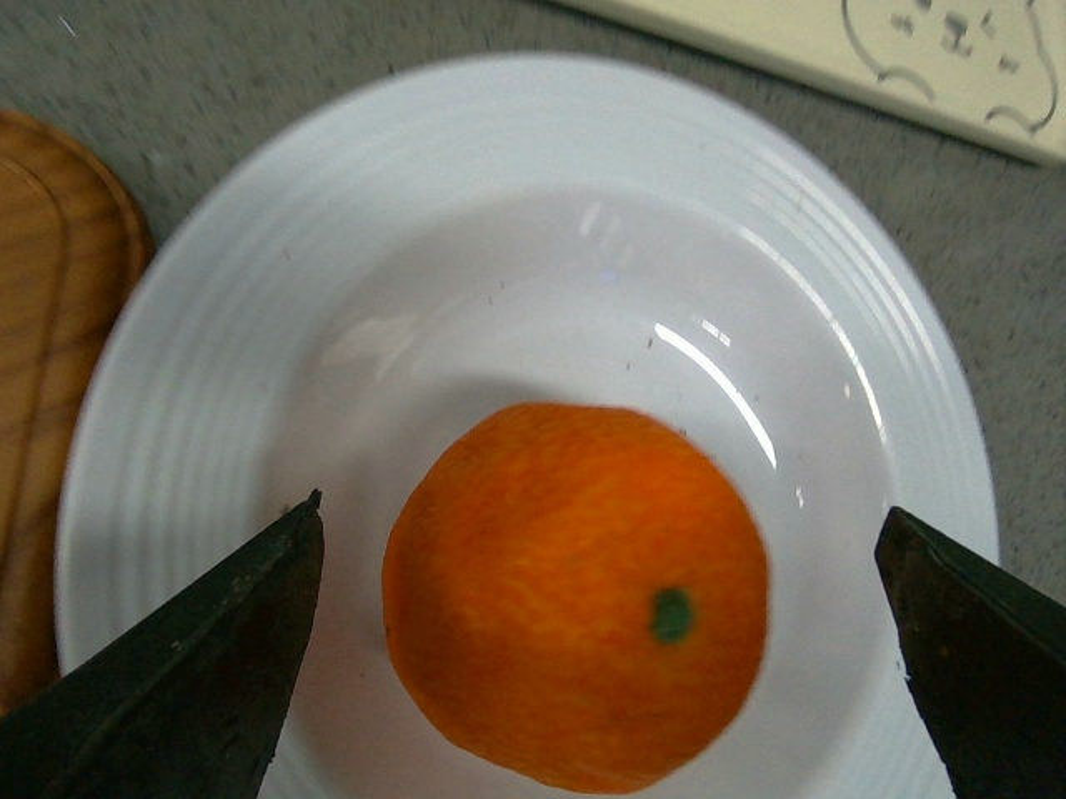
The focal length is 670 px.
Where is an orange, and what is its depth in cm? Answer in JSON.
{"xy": [575, 570], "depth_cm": 9.5}
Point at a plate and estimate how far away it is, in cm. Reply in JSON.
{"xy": [483, 233], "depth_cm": 15.4}
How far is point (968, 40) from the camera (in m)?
0.26
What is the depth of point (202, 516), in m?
0.12
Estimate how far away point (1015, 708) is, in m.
0.07
